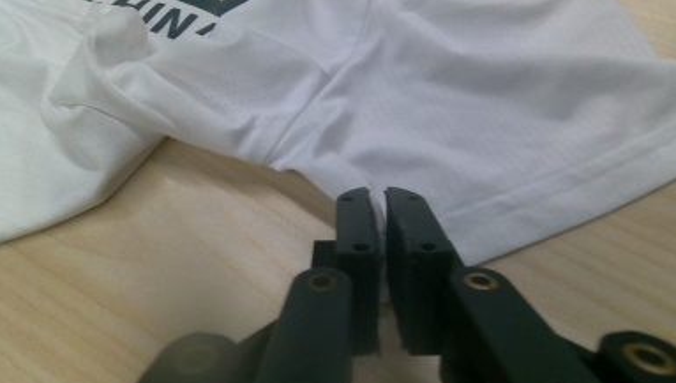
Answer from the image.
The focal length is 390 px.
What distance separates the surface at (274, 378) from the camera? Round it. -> 2 inches
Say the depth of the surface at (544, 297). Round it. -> 4 inches
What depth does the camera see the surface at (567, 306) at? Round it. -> 4 inches
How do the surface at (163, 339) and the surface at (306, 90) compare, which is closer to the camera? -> The surface at (163, 339)
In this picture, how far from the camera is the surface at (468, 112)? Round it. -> 6 inches
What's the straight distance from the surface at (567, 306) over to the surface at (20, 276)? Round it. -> 7 inches
